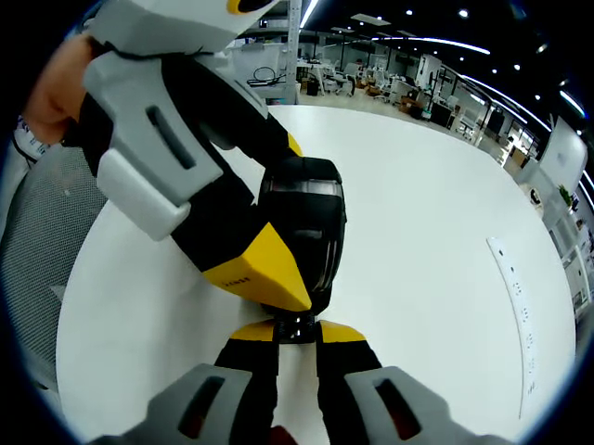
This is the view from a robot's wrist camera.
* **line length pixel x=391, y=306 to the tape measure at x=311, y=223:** 4in
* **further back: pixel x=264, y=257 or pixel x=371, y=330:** Pixel x=371, y=330
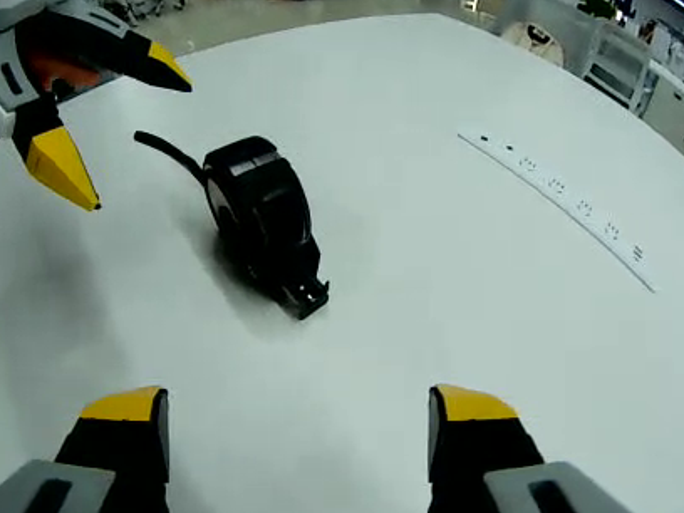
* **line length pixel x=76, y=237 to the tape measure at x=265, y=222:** 8in
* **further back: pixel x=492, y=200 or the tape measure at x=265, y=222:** Pixel x=492, y=200
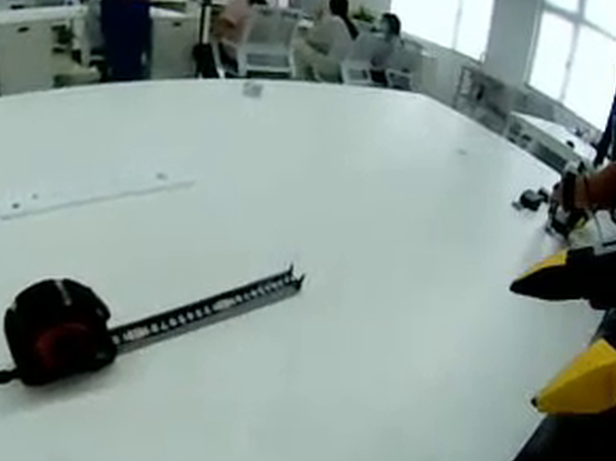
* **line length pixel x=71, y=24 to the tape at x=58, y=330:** 135in
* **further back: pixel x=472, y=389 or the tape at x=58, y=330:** Pixel x=472, y=389
